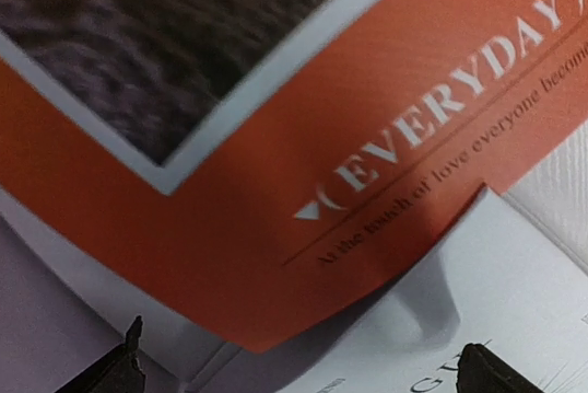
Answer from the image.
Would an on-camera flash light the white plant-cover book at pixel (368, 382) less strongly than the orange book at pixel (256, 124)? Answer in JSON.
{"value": "yes"}
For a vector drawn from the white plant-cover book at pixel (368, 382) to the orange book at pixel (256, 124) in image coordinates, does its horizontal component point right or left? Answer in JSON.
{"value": "left"}
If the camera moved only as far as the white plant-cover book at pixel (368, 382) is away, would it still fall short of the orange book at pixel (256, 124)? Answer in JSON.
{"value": "no"}
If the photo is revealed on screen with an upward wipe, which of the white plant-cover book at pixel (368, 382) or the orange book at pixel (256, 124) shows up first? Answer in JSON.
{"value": "the white plant-cover book"}
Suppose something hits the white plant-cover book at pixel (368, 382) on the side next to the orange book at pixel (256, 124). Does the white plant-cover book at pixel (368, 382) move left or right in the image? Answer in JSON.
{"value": "right"}
